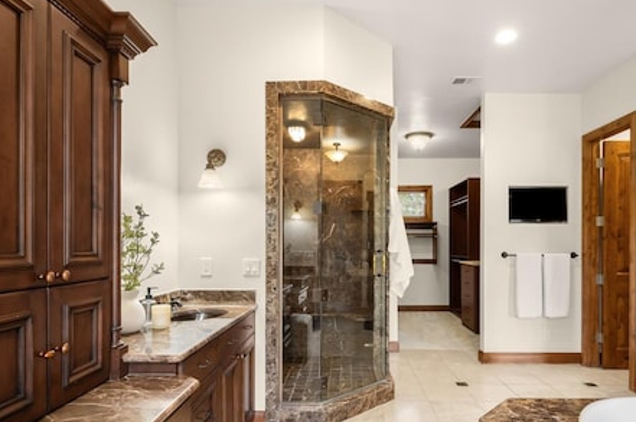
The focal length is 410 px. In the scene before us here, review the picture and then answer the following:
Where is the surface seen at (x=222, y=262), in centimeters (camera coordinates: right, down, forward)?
(-65, 37, 288)

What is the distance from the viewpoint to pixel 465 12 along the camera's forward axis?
9.73 ft

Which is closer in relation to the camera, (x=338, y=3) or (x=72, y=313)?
(x=72, y=313)

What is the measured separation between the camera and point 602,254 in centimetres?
403

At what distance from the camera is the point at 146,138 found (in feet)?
8.30

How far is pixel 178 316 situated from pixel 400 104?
138 inches

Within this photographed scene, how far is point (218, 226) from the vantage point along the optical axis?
290 centimetres

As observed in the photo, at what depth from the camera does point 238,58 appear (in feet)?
9.83

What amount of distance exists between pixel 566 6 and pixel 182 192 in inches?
115

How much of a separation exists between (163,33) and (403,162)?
544 centimetres

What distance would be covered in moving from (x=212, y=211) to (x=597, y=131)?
146 inches

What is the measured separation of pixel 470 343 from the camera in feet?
16.3

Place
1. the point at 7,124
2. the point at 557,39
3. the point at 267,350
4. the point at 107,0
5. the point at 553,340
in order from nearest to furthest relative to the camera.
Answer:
the point at 7,124 < the point at 107,0 < the point at 267,350 < the point at 557,39 < the point at 553,340

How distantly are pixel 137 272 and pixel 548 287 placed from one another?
12.6ft

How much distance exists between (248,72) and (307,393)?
227cm

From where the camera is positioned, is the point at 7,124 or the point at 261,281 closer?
the point at 7,124

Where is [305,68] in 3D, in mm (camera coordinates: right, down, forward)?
(-78, -971, 2952)

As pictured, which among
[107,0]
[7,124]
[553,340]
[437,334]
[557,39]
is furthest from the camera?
[437,334]

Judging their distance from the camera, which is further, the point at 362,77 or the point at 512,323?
the point at 512,323

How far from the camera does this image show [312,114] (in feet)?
9.88

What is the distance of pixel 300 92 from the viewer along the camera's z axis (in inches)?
115

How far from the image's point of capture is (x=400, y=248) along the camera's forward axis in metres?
3.31

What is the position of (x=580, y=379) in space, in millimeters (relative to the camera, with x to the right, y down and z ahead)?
(2452, 1574, 3587)
